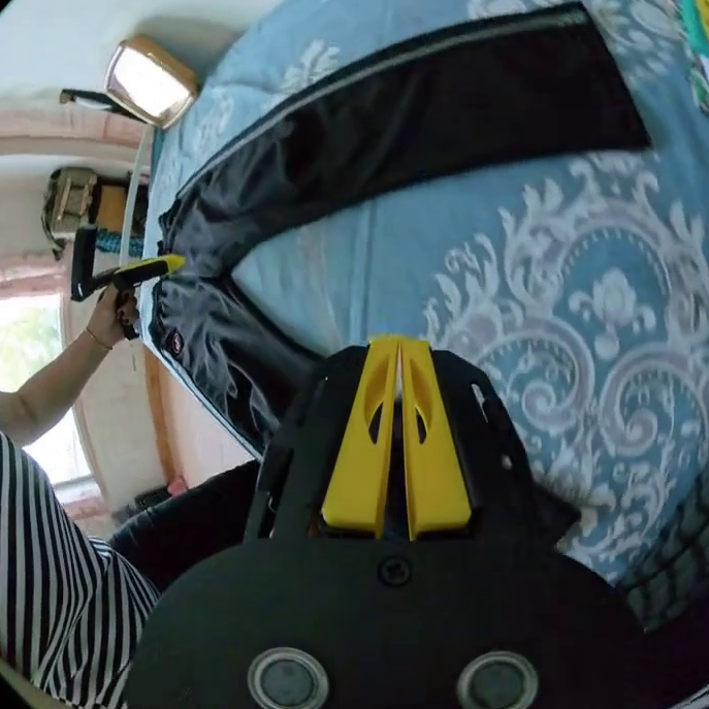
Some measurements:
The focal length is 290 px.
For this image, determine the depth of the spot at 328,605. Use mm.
about 41 millimetres
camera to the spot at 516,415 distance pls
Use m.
about 0.208 metres
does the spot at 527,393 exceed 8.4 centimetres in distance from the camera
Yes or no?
yes
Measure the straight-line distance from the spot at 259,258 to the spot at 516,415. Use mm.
about 383 millimetres
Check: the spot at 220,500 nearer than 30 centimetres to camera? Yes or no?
no
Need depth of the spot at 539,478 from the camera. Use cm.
about 19.9 centimetres
